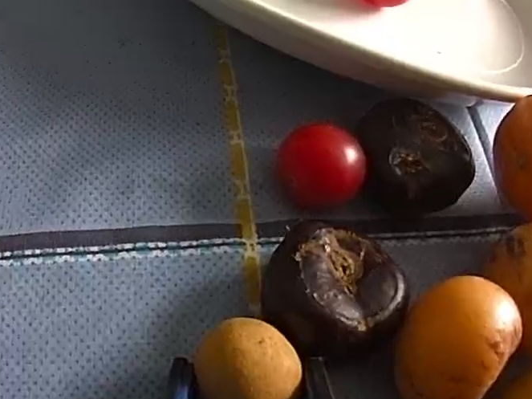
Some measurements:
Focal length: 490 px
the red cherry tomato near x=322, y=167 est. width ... 0.027 m
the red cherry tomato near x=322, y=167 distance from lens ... 0.141 m
